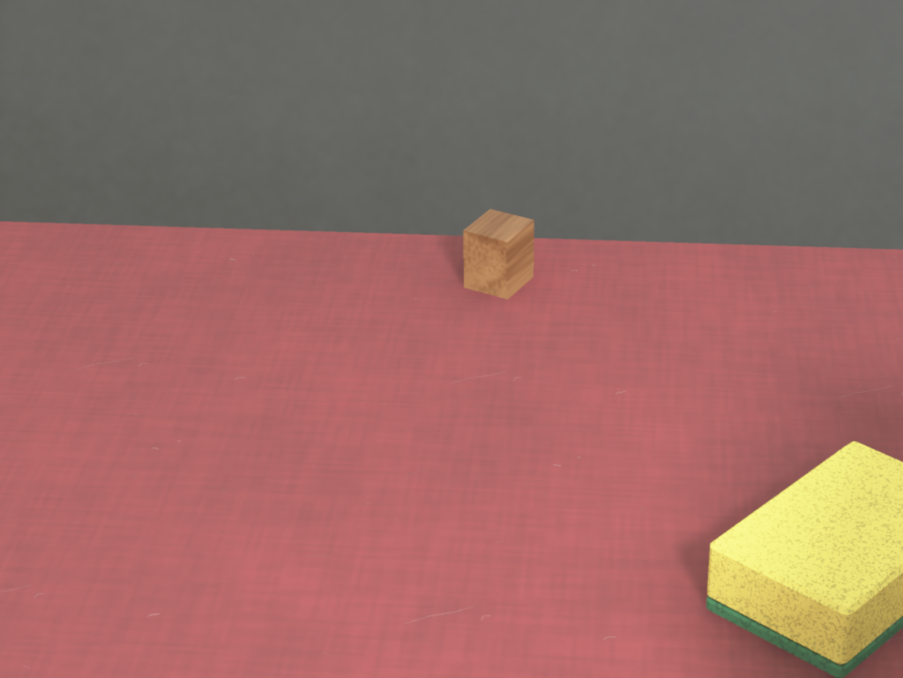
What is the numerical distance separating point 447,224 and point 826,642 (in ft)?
2.183

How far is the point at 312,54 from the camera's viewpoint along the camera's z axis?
1.331 meters

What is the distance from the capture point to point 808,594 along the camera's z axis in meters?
0.767

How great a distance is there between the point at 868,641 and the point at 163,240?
1.620ft

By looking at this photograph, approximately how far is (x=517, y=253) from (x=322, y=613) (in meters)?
0.287

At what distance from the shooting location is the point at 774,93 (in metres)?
1.312

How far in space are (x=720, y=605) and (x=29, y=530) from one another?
0.304 m

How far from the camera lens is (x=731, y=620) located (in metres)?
0.803

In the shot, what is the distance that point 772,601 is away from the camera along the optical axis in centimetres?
78.2

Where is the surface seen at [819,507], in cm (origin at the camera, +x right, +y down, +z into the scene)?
(15.2, 6.9, 81.5)

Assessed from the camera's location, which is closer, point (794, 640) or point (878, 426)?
point (794, 640)

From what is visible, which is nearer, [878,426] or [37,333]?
[878,426]

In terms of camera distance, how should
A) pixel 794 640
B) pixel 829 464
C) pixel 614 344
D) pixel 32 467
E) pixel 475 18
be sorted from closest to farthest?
pixel 794 640 < pixel 829 464 < pixel 32 467 < pixel 614 344 < pixel 475 18

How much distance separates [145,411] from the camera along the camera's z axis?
3.118ft

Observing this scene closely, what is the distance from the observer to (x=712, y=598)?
80.6 cm

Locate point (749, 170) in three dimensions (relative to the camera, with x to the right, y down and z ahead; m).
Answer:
(0.203, -0.115, 1.343)

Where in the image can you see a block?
(498,253)

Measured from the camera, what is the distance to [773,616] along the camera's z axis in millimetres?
784
